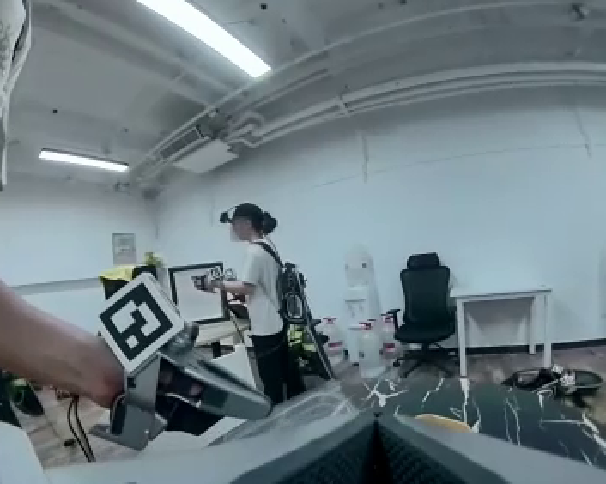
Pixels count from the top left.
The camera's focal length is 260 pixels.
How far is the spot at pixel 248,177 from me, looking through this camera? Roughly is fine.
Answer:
around 3.9 meters
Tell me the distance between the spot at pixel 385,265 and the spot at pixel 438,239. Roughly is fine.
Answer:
around 0.6 meters
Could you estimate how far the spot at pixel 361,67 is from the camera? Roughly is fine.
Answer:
around 2.9 meters
